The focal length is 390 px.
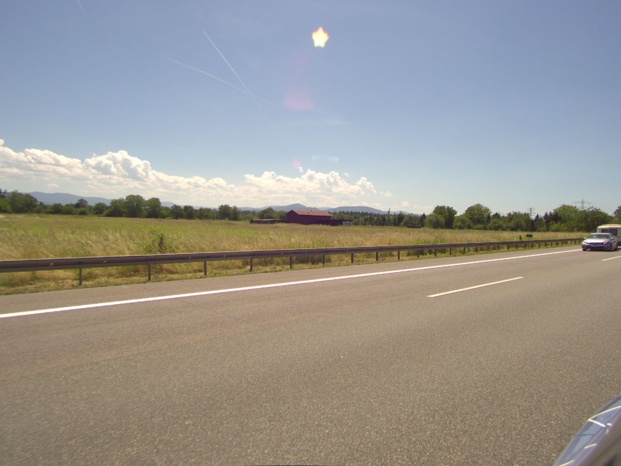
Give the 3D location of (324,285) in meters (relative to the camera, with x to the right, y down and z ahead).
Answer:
(0.37, 1.38, 10.64)

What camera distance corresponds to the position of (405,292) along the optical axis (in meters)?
9.57

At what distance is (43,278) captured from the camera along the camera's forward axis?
38.0 feet

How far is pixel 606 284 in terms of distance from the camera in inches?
437

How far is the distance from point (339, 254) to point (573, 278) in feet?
36.5

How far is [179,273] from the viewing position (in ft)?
43.4

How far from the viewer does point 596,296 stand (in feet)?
29.1

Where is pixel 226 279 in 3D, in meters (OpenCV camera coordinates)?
(-2.61, 1.38, 11.75)

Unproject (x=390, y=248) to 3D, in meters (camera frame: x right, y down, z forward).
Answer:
(4.20, 0.77, 20.48)

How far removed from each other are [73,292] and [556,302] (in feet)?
35.6

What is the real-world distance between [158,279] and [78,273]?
2.17 meters

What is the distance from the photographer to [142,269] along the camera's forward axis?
13.5 m

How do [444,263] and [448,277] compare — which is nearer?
[448,277]

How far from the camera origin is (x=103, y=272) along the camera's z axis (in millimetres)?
12542

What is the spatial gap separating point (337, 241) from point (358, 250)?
2.44 meters

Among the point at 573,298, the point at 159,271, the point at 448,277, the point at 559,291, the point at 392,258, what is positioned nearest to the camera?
the point at 573,298

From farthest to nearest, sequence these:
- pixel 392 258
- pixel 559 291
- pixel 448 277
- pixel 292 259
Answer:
pixel 392 258 > pixel 292 259 > pixel 448 277 > pixel 559 291

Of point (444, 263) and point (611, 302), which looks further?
point (444, 263)

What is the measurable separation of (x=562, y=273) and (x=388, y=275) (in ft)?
20.6

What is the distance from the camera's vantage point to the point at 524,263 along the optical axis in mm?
17993

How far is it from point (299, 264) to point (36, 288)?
999 centimetres

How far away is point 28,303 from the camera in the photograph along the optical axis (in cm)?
771

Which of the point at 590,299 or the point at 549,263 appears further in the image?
the point at 549,263
